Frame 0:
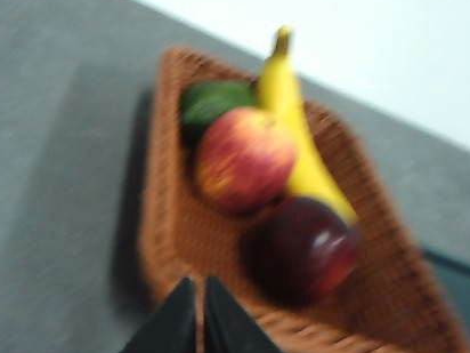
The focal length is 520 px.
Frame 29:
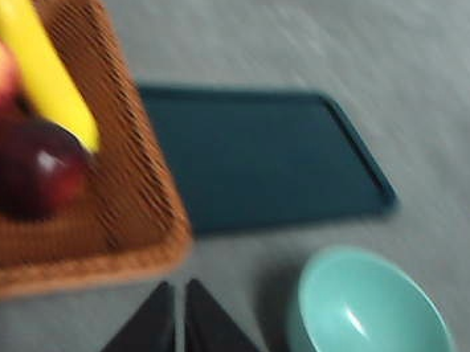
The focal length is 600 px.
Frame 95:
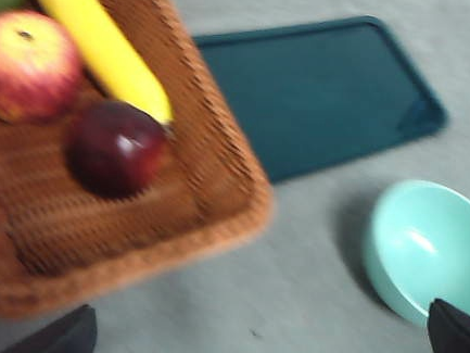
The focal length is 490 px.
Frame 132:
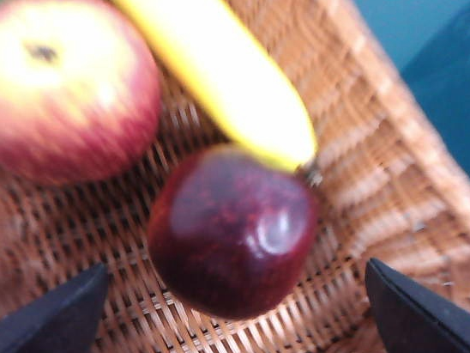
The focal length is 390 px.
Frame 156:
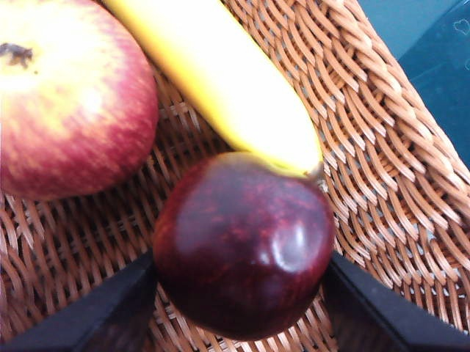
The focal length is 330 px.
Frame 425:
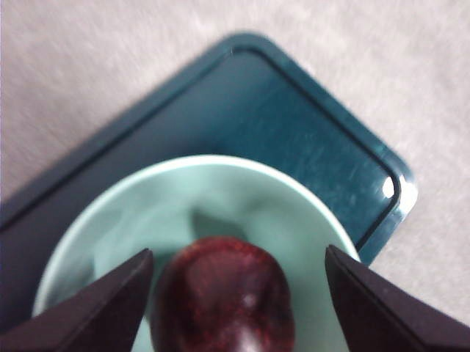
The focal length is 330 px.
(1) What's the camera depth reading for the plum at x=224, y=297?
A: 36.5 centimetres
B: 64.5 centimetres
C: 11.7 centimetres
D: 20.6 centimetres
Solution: C
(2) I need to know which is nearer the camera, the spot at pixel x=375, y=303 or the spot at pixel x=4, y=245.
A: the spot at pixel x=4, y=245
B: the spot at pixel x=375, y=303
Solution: B
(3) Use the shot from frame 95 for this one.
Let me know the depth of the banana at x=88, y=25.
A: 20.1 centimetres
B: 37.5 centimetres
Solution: B
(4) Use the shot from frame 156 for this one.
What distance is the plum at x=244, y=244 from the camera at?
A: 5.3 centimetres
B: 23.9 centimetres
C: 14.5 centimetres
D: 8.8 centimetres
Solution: D
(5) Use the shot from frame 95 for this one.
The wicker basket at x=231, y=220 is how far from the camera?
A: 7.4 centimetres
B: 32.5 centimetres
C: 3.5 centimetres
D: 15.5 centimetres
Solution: B
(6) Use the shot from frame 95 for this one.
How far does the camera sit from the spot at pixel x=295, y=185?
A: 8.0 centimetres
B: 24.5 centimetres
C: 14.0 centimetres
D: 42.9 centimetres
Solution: D
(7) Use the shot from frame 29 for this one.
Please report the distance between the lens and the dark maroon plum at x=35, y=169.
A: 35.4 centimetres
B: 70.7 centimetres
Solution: A
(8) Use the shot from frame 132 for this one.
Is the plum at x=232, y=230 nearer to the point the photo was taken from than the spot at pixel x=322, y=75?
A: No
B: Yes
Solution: B
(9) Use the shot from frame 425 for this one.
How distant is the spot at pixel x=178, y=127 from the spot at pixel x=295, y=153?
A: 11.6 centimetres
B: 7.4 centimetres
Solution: B
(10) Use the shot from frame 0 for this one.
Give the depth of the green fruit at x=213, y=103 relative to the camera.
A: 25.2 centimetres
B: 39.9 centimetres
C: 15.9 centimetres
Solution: B
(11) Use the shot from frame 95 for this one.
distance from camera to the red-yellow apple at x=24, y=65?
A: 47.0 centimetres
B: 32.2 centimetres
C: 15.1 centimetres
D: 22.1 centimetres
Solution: B
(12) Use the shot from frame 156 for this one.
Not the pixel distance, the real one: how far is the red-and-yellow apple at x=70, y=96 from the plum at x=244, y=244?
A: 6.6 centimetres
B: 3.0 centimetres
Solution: A
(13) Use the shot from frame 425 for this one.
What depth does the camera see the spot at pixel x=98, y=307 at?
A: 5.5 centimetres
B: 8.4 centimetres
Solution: B
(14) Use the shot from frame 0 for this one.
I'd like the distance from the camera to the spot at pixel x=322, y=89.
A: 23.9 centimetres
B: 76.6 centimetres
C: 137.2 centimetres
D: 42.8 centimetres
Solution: B
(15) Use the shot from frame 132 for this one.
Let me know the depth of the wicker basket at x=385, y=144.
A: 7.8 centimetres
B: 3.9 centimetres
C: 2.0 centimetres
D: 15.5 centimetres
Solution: D
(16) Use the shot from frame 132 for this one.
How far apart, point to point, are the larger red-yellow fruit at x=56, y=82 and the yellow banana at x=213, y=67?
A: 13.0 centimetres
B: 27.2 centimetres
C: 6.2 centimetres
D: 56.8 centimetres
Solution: C
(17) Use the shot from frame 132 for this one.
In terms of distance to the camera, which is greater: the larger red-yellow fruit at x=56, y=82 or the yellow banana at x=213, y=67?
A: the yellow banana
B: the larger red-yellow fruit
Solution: A
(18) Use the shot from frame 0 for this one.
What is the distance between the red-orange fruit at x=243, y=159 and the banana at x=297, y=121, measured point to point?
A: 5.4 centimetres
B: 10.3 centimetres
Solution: B
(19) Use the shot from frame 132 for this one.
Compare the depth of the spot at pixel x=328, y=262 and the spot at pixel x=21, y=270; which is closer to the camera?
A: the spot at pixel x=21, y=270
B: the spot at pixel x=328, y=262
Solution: A
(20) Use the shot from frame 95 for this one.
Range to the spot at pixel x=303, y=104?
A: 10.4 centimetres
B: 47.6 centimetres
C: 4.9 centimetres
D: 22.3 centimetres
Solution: B
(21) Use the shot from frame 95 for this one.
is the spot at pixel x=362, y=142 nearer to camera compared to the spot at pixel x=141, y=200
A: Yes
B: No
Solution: B
